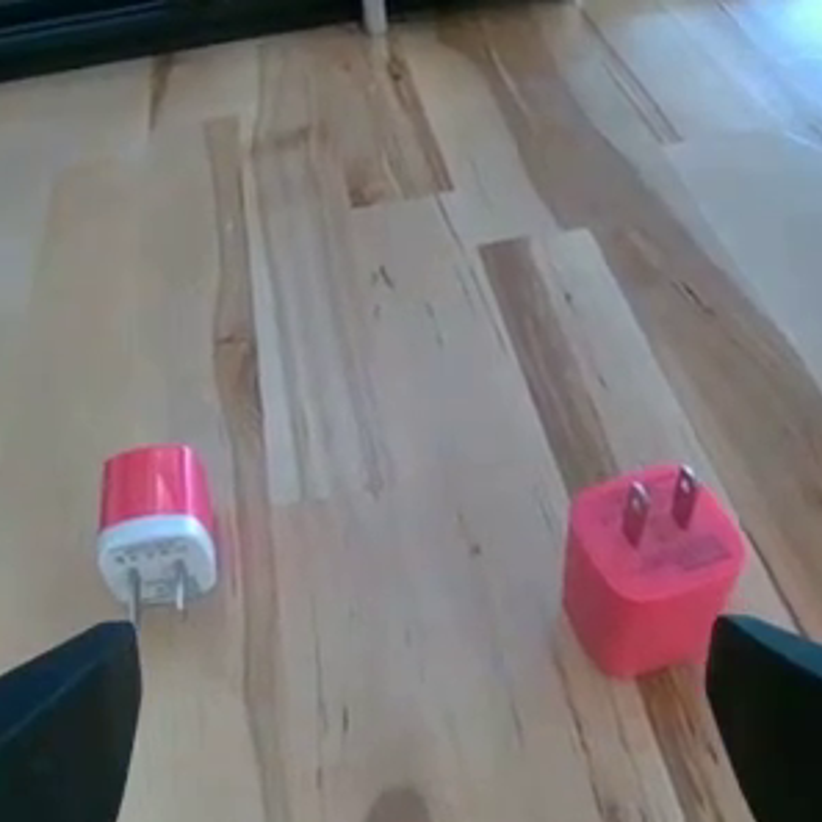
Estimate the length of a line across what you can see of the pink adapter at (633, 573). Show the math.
True size ~ 4.4 cm
Edges: (563, 590), (747, 548)
Size in the image = sqrt((747 - 563)**2 + (590 - 548)**2) = 189 px
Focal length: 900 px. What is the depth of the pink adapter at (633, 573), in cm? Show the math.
Depth = focal length * true size / size in the image = 900 * 4.4 / 189 = 21.0 cm
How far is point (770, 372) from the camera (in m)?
0.288
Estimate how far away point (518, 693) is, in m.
0.227
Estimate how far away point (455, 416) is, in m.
0.291
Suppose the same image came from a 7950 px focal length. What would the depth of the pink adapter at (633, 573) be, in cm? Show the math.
Depth = focal length * true size / size in the image = 7950 * 4.4 / 189 = 185.1 cm
